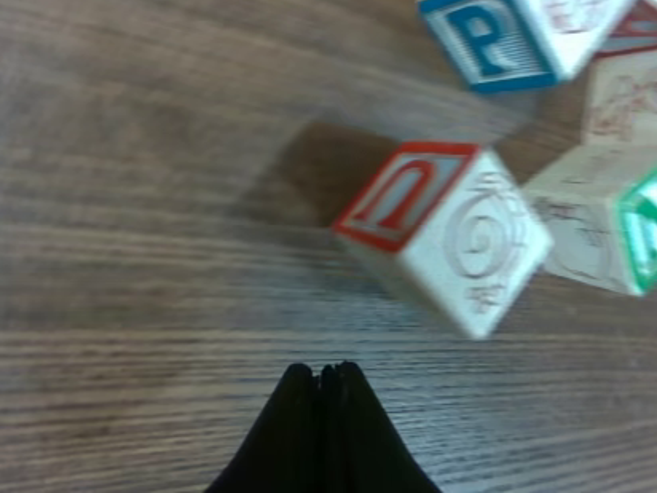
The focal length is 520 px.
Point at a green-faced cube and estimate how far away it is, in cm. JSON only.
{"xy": [609, 200], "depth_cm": 12.4}
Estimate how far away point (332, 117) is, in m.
0.120
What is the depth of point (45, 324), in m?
0.098
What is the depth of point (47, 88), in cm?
9.3
